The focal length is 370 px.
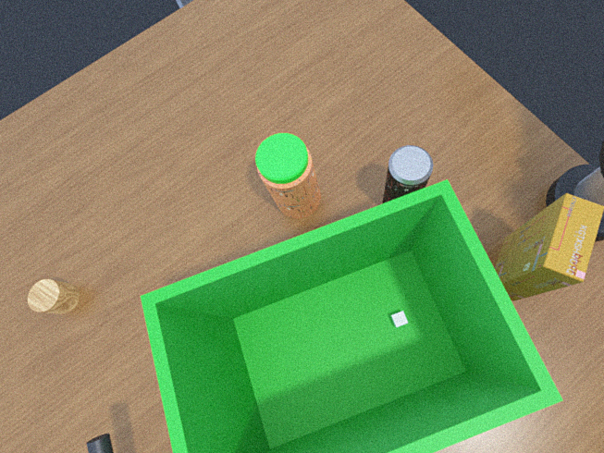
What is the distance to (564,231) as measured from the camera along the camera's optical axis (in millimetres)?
354

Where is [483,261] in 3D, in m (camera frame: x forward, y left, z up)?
(0.312, -0.156, -0.030)

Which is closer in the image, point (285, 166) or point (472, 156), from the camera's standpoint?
point (285, 166)

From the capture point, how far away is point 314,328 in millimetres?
527

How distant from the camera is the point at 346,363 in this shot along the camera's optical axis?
1.662 feet

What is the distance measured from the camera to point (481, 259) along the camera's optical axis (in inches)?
12.29

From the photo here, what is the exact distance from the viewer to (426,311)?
0.511 metres

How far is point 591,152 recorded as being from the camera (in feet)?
4.857

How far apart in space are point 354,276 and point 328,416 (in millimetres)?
189

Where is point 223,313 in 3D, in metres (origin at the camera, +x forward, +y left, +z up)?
(0.492, 0.101, -0.113)

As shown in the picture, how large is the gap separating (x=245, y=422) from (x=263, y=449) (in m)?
0.054

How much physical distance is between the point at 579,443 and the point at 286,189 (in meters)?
0.482

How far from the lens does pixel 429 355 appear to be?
49.3 cm

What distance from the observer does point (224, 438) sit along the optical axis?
37.4cm

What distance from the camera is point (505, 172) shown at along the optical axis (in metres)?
0.556

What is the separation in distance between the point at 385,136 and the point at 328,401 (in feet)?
1.342

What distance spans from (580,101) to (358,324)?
1.682 meters

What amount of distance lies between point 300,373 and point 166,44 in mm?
636

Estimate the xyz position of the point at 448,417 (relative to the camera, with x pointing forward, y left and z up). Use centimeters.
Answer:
(30.7, -12.4, -16.2)
